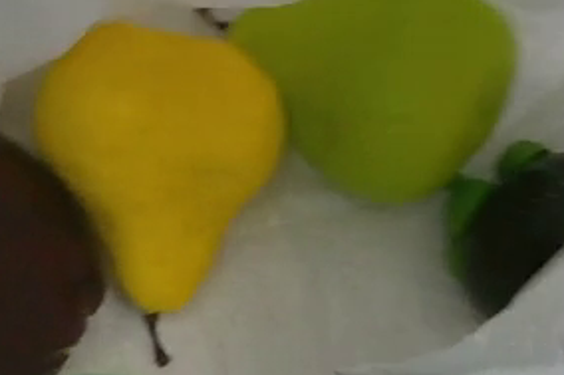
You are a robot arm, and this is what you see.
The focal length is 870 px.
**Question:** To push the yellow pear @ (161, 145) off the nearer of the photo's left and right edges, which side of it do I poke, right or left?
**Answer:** right

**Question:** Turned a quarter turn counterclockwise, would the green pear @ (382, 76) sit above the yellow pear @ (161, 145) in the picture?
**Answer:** yes

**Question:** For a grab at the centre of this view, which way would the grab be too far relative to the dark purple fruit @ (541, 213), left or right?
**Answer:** left

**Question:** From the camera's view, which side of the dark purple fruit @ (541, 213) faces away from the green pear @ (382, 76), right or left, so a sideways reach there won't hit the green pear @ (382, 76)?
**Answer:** right

